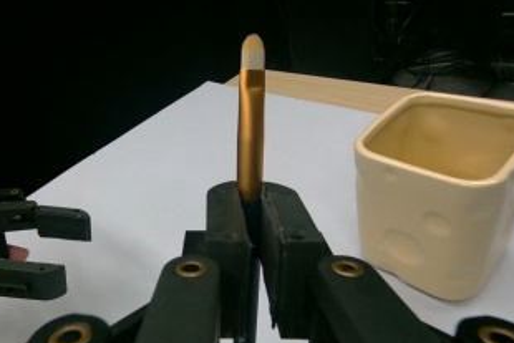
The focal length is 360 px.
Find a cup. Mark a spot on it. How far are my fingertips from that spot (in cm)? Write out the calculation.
Where the fingertips would meet: at (246, 211), depth ≈ 11.2 cm
Cup: at (450, 148), depth ≈ 25.0 cm
Forward = object depth - fingertip depth = 25.0 - 11.2 = 13.8 cm
Right of the fingertips ≈ 15.3 cm
Down from the fingertips ≈ -3.6 cm
Distance = sqrt(forward^2 + right^2 + down^2) = sqrt(13.8^2 + 15.3^2 + (-3.6)^2) = 20.9 cm
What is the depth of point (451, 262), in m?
0.209
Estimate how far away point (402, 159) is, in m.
0.268
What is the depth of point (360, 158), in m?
0.215
